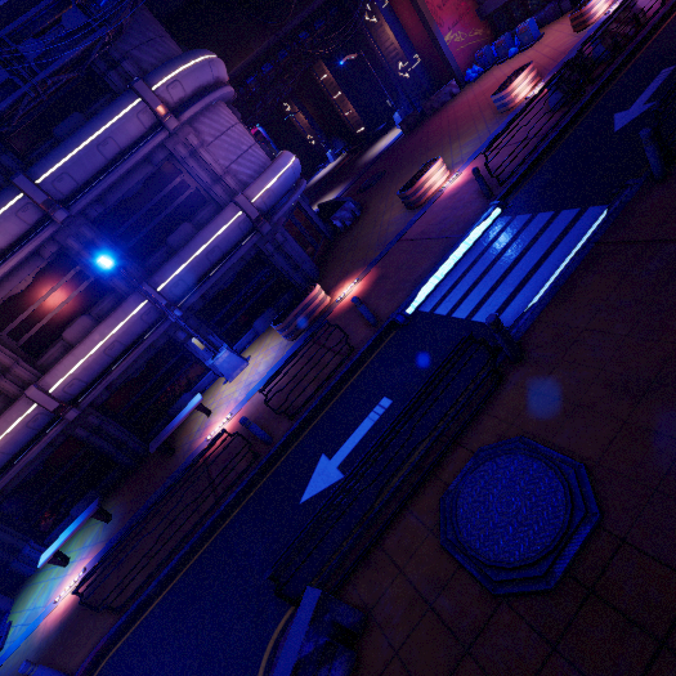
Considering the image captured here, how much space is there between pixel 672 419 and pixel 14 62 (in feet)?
52.6

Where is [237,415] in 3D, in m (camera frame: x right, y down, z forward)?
(-3.28, 2.54, 13.72)

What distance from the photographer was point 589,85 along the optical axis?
13.8m

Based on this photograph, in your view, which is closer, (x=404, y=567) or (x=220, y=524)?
(x=404, y=567)

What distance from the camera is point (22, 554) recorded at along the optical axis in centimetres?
1566

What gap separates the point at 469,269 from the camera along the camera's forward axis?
10.9 meters

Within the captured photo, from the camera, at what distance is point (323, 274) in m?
18.3

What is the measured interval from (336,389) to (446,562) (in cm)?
592

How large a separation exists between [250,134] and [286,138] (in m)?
35.3

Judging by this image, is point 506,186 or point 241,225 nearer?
point 506,186

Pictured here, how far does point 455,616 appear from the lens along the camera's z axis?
16.6 feet

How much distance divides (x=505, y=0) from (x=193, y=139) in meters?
22.6

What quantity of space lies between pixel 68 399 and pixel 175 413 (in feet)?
12.3

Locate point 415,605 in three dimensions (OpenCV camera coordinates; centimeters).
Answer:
(105, 359, 548)

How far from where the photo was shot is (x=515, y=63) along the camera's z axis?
22.5m

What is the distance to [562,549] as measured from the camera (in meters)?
4.71

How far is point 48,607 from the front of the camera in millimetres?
12866

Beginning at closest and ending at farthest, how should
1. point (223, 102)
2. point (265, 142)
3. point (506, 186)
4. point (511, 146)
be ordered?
1. point (506, 186)
2. point (511, 146)
3. point (223, 102)
4. point (265, 142)

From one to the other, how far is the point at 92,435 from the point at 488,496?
1537cm

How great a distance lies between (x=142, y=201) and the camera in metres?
15.7

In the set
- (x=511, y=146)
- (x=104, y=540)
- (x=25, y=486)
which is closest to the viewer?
(x=104, y=540)

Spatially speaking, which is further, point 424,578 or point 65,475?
point 65,475

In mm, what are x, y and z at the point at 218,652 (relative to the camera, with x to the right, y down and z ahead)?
(-2129, 5626, 7464)
